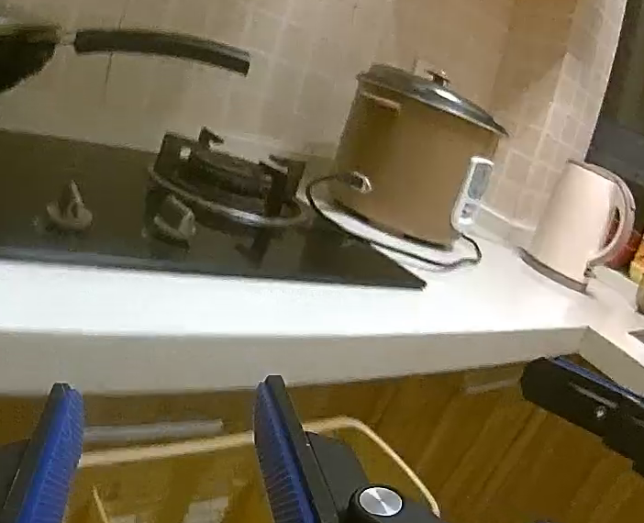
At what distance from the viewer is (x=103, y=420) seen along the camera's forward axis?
1.210 ft

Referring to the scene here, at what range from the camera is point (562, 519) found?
2.847 ft

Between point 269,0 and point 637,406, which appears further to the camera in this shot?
point 269,0

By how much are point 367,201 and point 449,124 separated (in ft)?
0.59

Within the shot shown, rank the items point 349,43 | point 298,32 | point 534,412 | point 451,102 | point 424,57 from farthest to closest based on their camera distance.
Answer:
1. point 424,57
2. point 349,43
3. point 298,32
4. point 534,412
5. point 451,102

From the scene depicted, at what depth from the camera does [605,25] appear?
1.29 m

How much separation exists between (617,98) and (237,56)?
4.687 feet

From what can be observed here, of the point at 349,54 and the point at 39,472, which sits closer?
the point at 39,472

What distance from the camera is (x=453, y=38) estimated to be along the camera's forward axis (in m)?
1.25

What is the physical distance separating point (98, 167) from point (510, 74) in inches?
43.80

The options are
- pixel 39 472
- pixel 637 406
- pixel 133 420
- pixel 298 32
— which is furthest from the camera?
pixel 298 32

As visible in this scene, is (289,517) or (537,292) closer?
(289,517)

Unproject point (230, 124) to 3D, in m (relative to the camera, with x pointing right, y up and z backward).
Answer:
(-0.160, 0.250, -0.999)

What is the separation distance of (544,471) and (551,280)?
37.9cm

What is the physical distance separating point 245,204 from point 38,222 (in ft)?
0.95

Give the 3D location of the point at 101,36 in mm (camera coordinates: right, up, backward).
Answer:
(-202, 219, -482)

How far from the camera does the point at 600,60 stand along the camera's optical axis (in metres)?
1.33

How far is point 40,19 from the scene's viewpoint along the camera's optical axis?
448mm

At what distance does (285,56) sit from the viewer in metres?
1.01

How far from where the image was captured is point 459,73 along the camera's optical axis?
4.287 ft

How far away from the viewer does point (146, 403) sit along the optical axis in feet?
1.26

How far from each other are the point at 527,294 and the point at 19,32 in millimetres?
797

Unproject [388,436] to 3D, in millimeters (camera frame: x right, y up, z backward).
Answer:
(86, -204, -650)
